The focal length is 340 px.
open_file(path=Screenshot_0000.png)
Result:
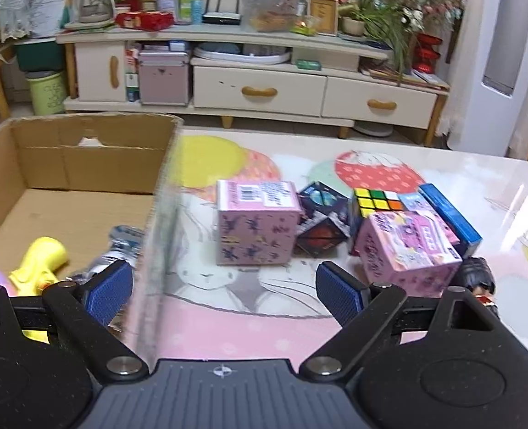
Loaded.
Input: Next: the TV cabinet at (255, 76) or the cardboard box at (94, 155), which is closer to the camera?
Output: the cardboard box
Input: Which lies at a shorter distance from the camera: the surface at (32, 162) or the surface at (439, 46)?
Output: the surface at (32, 162)
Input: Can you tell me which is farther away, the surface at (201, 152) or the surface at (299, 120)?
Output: the surface at (299, 120)
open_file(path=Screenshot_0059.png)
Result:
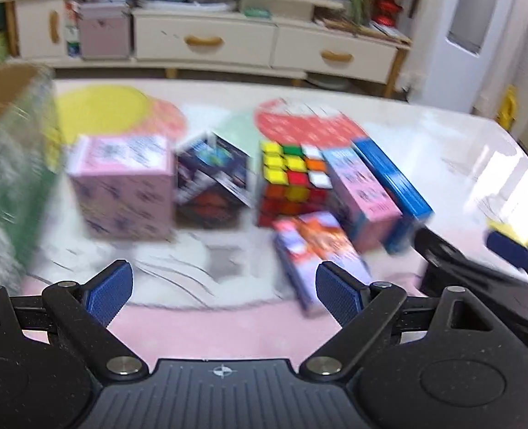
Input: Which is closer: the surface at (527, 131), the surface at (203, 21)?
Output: the surface at (203, 21)
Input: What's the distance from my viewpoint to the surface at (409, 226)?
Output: 294 millimetres
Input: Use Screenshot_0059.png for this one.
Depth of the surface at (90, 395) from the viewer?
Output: 51 millimetres
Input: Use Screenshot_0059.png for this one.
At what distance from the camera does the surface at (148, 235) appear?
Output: 270 millimetres
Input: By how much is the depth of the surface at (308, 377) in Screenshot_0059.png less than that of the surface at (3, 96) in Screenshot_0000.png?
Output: 1120 millimetres
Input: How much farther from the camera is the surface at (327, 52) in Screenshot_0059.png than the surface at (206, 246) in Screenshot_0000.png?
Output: 936 millimetres
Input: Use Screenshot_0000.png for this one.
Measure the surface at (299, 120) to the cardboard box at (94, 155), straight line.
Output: 1133 millimetres
